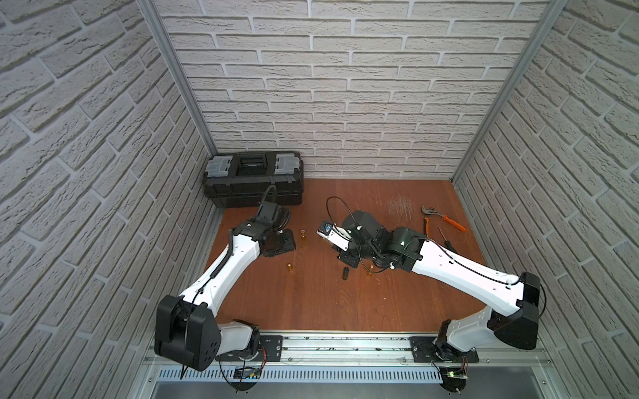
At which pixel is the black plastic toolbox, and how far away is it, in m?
(240, 178), 0.990 m
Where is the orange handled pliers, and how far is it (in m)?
(430, 211), 1.087 m
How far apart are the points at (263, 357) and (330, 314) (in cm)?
24.2
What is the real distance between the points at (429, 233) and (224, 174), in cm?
89.5
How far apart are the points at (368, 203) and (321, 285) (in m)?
0.443
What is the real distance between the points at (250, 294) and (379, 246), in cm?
57.5
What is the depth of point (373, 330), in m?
0.802
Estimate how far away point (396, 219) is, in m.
1.081
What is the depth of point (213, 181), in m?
0.975
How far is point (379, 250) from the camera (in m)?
0.518
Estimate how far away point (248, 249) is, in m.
0.524
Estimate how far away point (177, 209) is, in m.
0.879
